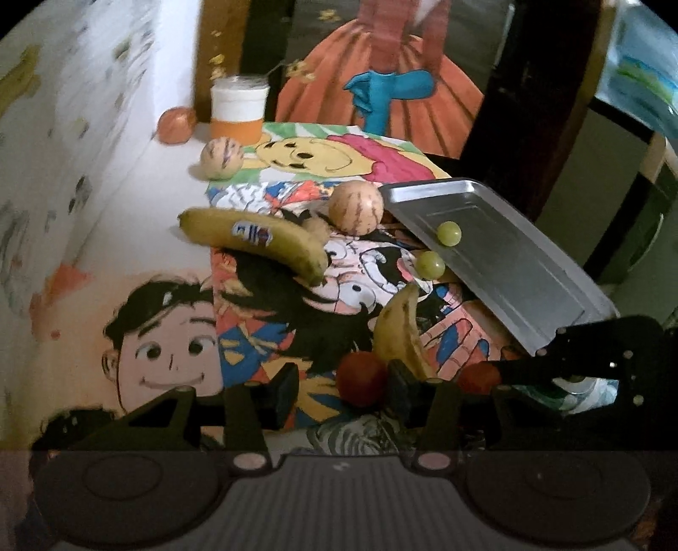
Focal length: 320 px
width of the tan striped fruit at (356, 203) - 5 centimetres.
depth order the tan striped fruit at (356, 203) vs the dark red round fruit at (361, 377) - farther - The tan striped fruit.
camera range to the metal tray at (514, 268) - 31 centimetres.
